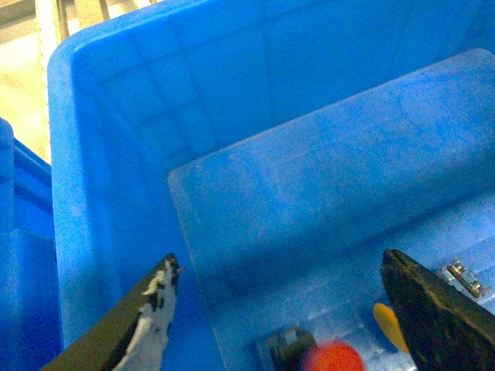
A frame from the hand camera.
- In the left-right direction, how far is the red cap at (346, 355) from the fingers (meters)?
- Right 0.042m.
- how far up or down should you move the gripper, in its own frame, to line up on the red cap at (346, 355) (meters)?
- Down 0.094m.
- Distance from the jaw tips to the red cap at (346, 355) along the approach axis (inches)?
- Approximately 1.0in.
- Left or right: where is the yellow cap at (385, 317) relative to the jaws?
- Right.
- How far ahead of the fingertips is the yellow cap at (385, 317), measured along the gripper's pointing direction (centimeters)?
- Approximately 7.3cm.
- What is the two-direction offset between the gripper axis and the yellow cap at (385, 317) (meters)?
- Right 0.088m; down 0.122m.
